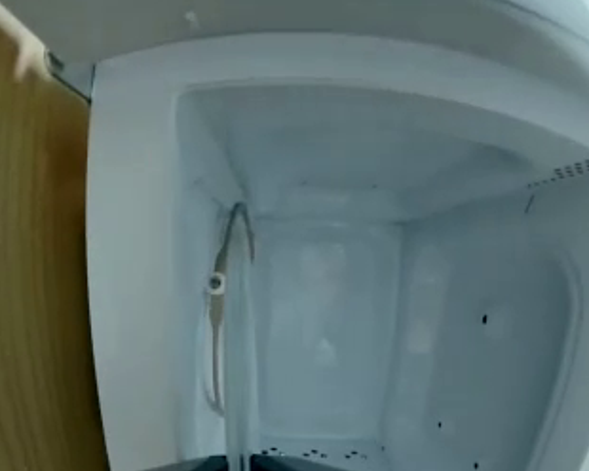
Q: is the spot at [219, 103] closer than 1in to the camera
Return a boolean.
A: False
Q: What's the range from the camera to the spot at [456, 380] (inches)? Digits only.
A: 9
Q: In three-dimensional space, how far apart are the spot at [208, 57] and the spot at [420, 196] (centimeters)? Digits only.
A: 22
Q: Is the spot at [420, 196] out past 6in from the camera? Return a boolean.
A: True
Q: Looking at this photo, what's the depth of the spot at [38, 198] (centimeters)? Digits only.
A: 7
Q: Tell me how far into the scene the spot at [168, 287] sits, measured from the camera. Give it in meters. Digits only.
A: 0.08
